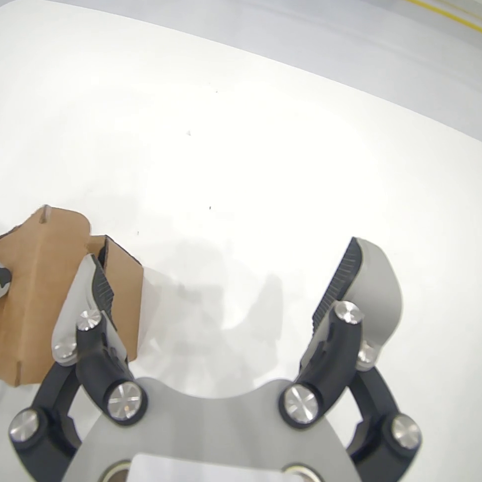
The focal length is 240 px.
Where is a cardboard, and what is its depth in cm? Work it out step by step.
Location: (6, 333)
Opposite edges: (37, 382), (84, 216)
Size in pixels = √((84 − 37)² + (382 − 216)²) = 173 px
Actual size ≈ 8.6 cm
Depth = focal length × actual size / size in pixels = 240 × 8.6 / 173 = 11.9 cm
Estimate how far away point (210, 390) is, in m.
0.189
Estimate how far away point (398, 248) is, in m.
0.238
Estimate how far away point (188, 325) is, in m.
0.207
